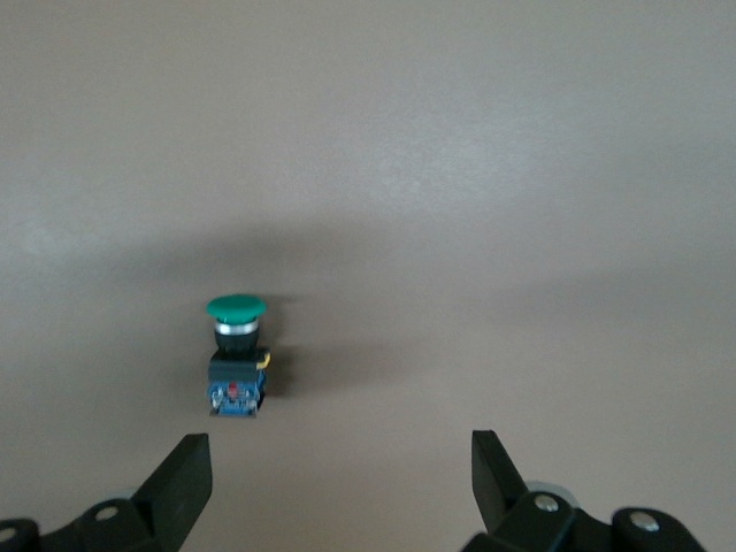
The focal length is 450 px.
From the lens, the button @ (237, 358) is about 29.4 cm away.
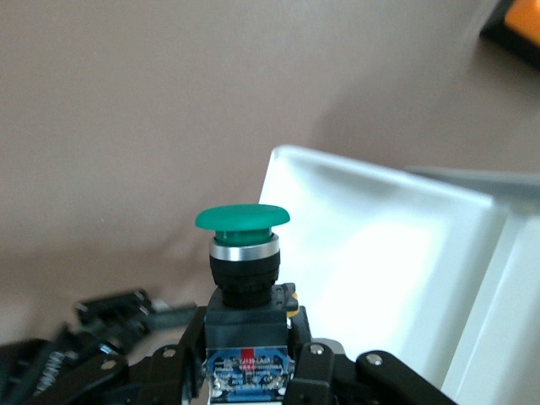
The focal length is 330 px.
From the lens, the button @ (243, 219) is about 12.6 cm away.
